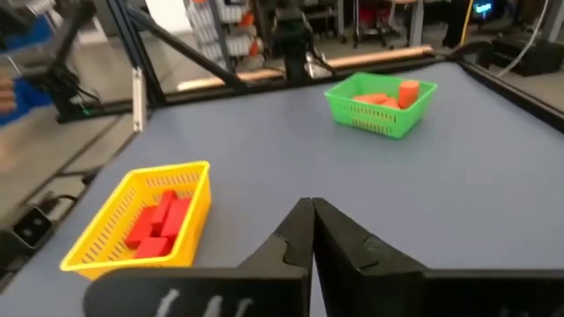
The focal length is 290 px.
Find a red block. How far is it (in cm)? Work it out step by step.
Pixel: (142, 230)
Opposite edges: (131, 248), (155, 206)
Apparent size = √((155 - 131)² + (248 - 206)²) = 48 px
True size ≈ 6.0 cm
Depth = focal length · true size / apparent size = 290 · 6.0 / 48 = 36.2 cm
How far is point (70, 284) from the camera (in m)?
0.304
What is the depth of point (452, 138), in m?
0.416
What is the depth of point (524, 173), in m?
0.336
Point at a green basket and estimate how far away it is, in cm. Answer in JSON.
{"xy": [381, 119], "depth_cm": 43.5}
